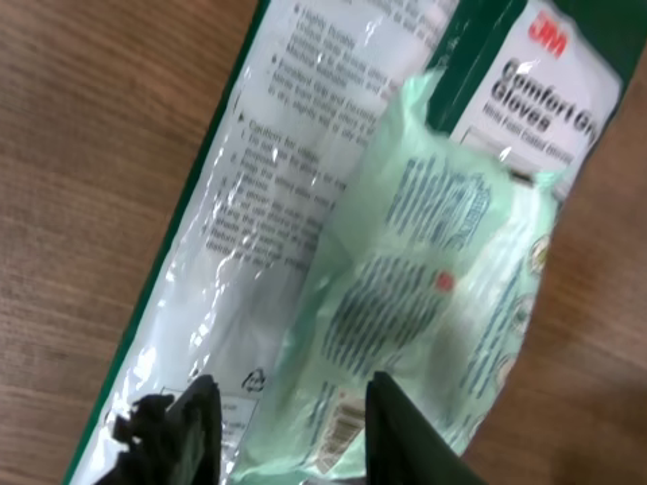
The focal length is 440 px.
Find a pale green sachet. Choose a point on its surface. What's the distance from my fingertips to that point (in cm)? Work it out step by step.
Where the fingertips would meet: pixel (292, 398), depth ≈ 9.5 cm
Pale green sachet: pixel (425, 274), depth ≈ 11.6 cm
Forward = object depth − fingertip depth = 11.6 − 9.5 = 2.1 cm
Right of the fingertips ≈ 3.5 cm
Down from the fingertips ≈ -2.6 cm
Total distance = √(forward² + right² + down²) = √(2.1² + 3.5² + (-2.6)²) = 4.8 cm
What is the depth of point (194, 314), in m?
0.141
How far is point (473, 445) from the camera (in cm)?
19.0
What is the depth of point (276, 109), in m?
0.133
